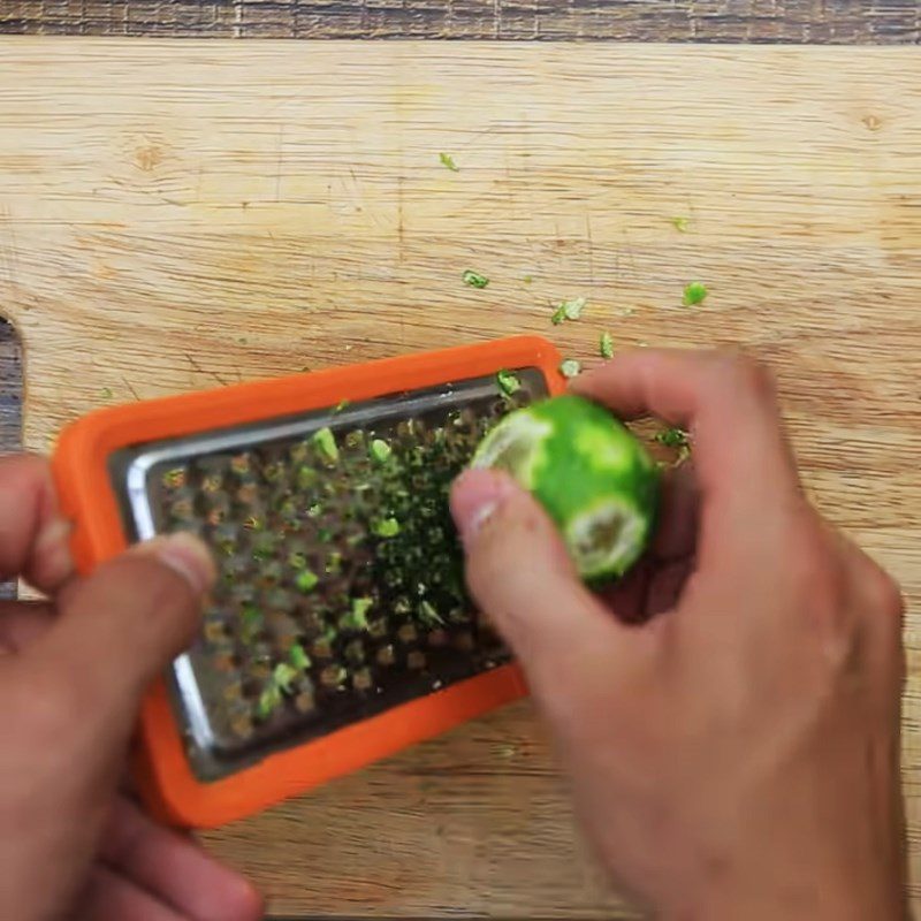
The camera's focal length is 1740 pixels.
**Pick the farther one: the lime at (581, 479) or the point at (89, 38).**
the point at (89, 38)

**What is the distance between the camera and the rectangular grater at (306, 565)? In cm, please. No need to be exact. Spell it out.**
forty-two centimetres

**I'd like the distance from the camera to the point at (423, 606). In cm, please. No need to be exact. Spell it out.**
forty-three centimetres

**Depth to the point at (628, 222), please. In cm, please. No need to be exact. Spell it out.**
forty-nine centimetres

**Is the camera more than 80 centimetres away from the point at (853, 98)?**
nope

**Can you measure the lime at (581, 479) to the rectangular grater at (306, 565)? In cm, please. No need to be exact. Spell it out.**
seven centimetres

